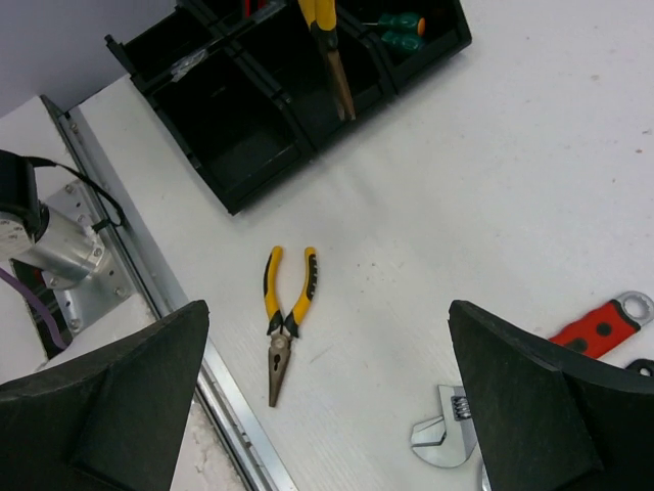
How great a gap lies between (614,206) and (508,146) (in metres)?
0.124

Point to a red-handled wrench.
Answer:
(598, 327)

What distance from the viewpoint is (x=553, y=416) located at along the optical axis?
0.079 m

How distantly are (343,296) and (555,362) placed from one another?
0.338 meters

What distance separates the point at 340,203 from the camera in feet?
1.514

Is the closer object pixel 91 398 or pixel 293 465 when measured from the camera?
pixel 91 398

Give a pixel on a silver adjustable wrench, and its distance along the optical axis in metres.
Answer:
(441, 435), 0.346 metres

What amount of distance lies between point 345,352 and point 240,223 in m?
0.194

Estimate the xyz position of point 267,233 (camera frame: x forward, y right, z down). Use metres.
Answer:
(0.463, -0.074, -0.017)

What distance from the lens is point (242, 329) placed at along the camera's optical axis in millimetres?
424

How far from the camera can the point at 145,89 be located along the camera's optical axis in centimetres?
46.2

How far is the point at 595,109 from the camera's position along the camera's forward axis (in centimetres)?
45.2

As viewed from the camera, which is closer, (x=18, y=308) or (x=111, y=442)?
(x=111, y=442)

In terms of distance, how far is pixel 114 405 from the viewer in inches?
3.35

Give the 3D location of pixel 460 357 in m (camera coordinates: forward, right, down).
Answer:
(0.136, 0.043, 0.037)

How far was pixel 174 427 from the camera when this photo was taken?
0.382 feet

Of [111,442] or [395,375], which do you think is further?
[395,375]

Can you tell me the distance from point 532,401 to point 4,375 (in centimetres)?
55.7

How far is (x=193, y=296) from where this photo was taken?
0.449m
